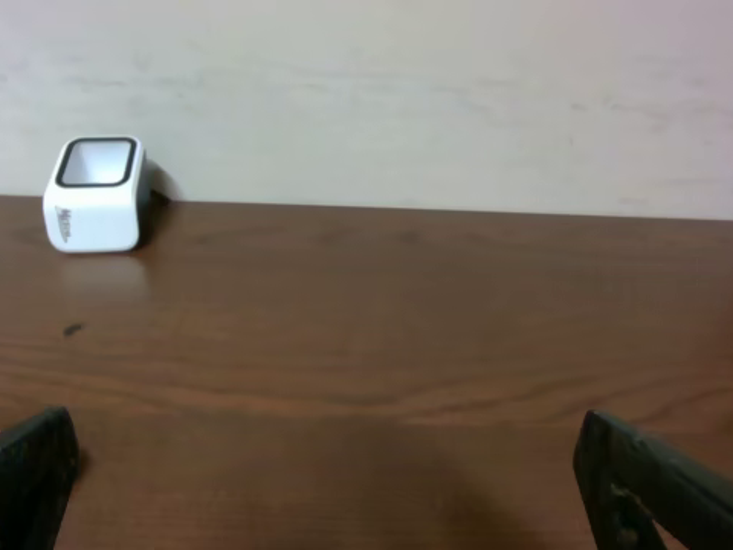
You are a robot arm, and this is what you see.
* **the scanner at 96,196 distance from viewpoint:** 18 in.
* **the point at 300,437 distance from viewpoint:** 12 in.
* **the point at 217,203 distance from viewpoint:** 23 in.
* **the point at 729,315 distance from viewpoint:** 18 in.
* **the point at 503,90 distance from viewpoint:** 22 in.
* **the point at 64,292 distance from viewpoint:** 16 in.
